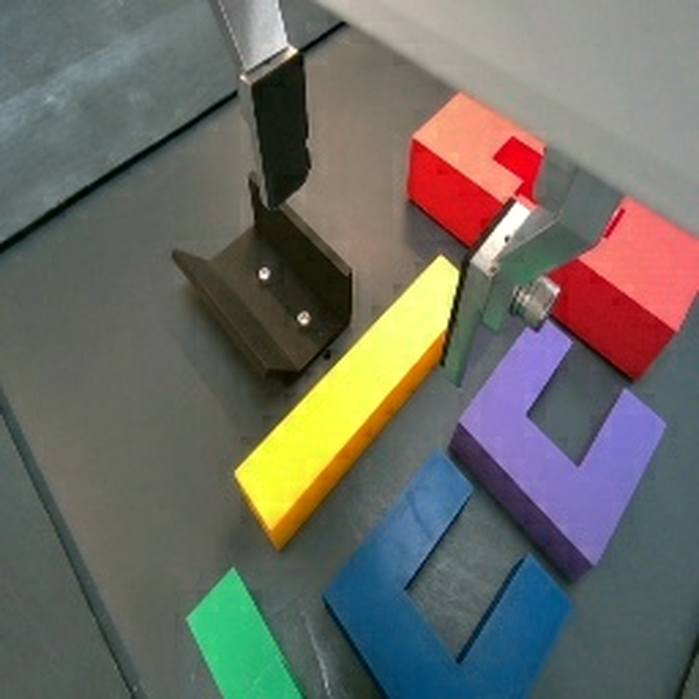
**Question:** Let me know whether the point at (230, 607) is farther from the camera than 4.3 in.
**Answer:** yes

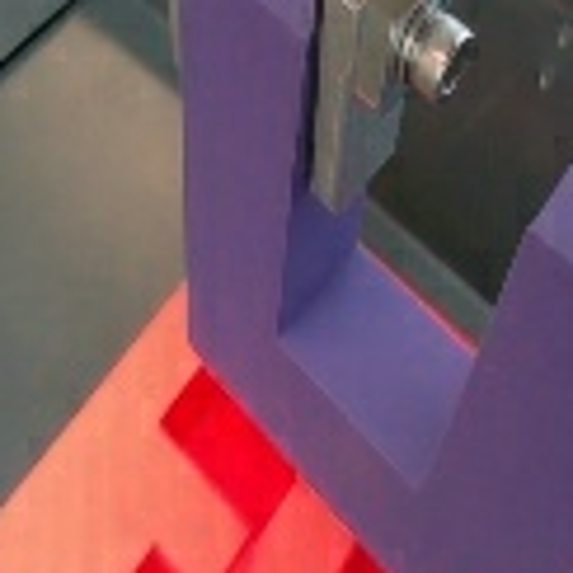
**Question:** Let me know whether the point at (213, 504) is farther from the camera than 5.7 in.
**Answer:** yes

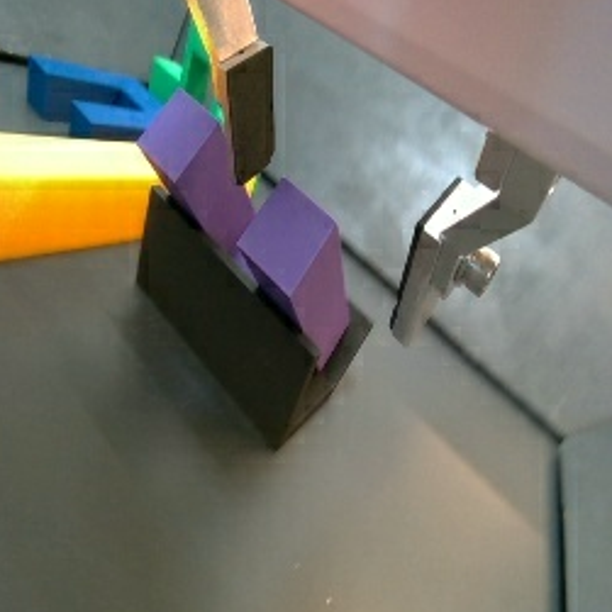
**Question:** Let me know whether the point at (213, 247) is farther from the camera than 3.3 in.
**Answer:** yes

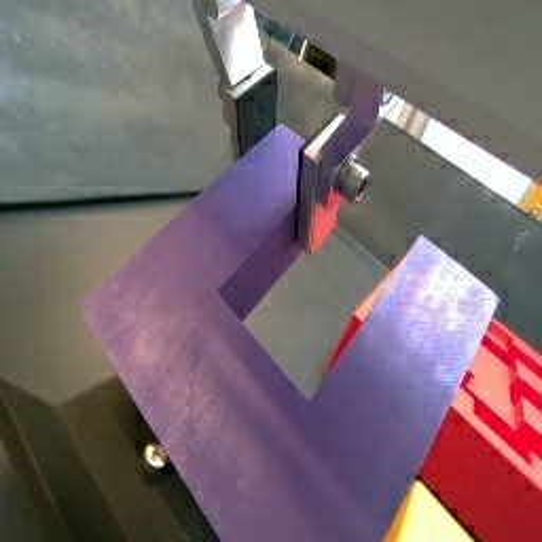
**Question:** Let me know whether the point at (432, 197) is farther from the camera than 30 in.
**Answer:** no

